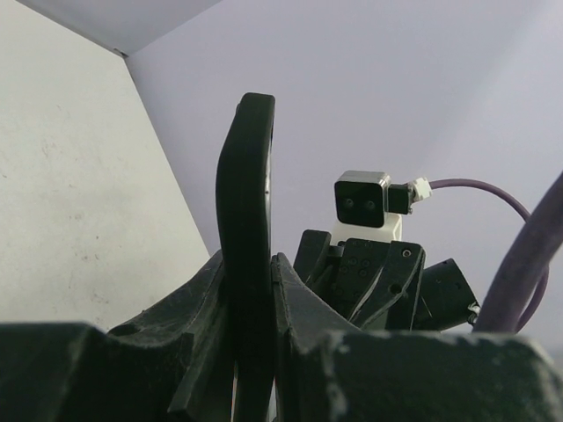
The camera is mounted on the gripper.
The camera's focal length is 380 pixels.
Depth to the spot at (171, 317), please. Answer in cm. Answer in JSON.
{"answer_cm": 8.1}
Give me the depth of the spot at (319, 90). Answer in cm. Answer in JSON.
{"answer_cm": 79.1}
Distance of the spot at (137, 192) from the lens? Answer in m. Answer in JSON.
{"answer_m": 0.629}
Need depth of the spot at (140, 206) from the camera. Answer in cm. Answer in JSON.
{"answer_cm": 61.5}
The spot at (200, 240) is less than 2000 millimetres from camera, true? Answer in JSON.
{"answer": true}
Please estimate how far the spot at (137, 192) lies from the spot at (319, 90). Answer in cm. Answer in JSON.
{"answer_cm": 41.9}
